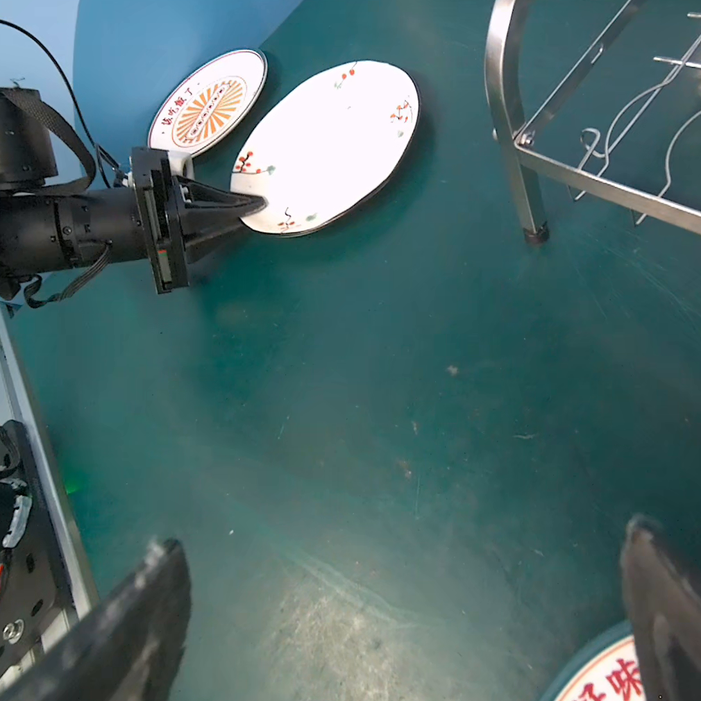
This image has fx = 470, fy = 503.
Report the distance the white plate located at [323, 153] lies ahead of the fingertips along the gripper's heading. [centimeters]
39 centimeters.
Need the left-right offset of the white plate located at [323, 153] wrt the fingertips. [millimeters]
It's 68 millimeters to the left.
